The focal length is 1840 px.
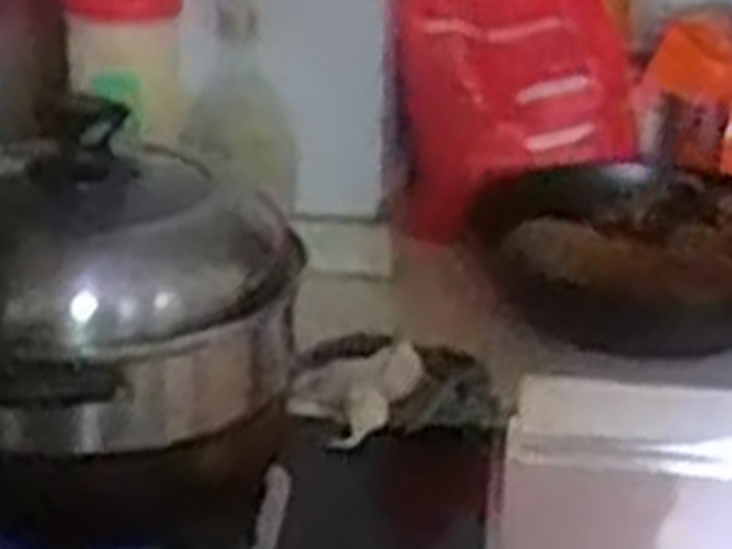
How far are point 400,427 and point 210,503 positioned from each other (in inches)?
11.92

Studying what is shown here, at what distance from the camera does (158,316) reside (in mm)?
1123

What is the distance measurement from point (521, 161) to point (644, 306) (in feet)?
1.003

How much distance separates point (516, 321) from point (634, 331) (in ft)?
0.318

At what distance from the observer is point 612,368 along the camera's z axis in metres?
1.503

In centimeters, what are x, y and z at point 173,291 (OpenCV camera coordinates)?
(-11.7, 1.1, 112.7)

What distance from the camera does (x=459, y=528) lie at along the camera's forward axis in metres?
1.420

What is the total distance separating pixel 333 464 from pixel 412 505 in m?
0.072

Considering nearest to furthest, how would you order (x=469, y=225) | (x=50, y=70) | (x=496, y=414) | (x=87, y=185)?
(x=87, y=185) < (x=496, y=414) < (x=50, y=70) < (x=469, y=225)

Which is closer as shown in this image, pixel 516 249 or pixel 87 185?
pixel 87 185

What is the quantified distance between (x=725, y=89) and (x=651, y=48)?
116 mm

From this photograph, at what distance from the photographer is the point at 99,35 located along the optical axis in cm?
158.5

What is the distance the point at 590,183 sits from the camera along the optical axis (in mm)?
1719

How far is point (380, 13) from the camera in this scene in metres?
1.869

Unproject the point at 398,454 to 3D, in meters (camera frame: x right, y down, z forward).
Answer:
(0.025, 0.139, 1.421)

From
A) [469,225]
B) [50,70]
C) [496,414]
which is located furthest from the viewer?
[469,225]

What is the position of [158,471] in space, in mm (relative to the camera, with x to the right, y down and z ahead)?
(-126, 120, 1127)

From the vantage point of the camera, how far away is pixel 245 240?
1157mm

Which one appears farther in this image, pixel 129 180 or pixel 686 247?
pixel 686 247

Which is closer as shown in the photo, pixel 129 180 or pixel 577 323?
pixel 129 180

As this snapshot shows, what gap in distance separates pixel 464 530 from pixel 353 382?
0.470ft

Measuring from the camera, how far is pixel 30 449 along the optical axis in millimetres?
1080

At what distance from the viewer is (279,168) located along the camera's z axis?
1.553 meters
